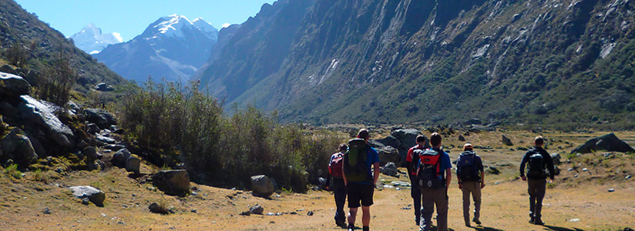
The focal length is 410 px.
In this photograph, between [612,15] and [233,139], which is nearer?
[233,139]

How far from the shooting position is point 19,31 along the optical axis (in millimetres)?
53344

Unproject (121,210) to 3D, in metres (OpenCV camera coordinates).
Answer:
(-4.57, 2.22, 9.59)

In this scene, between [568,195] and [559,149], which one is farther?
[559,149]

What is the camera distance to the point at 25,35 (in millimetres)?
52375

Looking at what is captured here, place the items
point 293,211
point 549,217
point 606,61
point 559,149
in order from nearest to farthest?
1. point 549,217
2. point 293,211
3. point 559,149
4. point 606,61

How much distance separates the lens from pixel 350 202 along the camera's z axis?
7613mm

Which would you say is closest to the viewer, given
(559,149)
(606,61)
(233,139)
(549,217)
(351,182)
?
(351,182)

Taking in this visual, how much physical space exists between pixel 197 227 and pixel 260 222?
1.65 m

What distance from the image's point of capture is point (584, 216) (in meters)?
10.0

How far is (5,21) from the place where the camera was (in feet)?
167

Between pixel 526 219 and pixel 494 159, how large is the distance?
24.5 meters

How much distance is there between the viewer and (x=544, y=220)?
994cm

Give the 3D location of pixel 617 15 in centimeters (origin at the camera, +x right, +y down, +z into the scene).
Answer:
(5640, -1890, 7738)

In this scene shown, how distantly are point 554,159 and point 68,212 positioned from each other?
1933 cm

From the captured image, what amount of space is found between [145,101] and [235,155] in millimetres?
4072

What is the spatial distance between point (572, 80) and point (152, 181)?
83.7 metres

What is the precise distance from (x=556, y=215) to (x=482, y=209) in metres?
2.37

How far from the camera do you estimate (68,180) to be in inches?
404

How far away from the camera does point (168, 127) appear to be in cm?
1518

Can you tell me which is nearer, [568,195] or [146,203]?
[146,203]

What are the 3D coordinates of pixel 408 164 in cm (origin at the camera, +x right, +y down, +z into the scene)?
(194, 105, 884)

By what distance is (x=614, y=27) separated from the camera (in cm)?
7744
